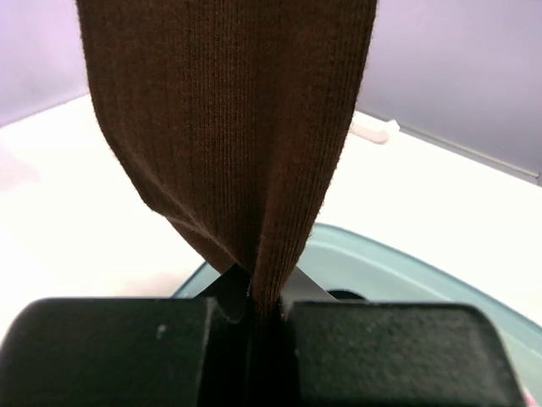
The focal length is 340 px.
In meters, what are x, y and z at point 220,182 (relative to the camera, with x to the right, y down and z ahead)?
(-0.013, -0.006, 0.089)

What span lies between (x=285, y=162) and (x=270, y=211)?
13 mm

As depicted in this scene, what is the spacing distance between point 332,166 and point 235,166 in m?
0.026

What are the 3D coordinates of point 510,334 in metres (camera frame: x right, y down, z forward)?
(0.148, 0.081, 0.203)

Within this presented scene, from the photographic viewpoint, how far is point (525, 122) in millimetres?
492

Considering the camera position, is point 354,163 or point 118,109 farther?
point 354,163

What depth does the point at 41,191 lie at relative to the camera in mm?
350

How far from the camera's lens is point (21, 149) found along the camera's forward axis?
0.397m

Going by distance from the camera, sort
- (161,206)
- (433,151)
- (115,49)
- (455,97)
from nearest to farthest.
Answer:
(115,49), (161,206), (433,151), (455,97)

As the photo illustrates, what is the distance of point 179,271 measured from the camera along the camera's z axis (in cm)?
29.6

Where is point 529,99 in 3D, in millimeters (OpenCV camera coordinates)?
(372, -150, 475)

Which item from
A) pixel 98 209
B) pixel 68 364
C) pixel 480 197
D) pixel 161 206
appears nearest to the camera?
pixel 68 364

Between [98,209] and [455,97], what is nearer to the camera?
[98,209]

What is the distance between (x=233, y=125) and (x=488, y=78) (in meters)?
0.552

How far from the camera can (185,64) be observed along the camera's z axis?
7.9 cm

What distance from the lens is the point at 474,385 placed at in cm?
2.9

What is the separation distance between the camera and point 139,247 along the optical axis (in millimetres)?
310

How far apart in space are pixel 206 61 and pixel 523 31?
1.779ft

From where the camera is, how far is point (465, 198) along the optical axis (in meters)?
0.399

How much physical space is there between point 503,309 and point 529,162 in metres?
0.419

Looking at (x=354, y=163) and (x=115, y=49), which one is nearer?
(x=115, y=49)

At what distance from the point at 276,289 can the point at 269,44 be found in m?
0.058

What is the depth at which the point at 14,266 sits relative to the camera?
0.931ft
